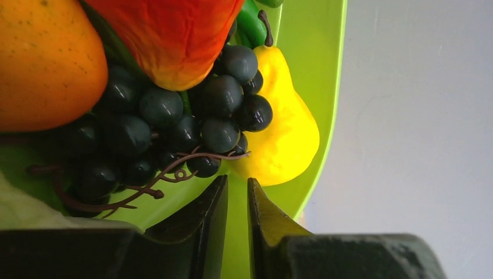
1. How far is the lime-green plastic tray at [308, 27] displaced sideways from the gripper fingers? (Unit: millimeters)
Maybe 46mm to the right.
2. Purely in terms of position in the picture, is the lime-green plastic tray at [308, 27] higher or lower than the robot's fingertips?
In the picture, the lime-green plastic tray at [308, 27] appears higher than the robot's fingertips.
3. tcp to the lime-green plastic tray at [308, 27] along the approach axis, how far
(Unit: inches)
3.3in more.
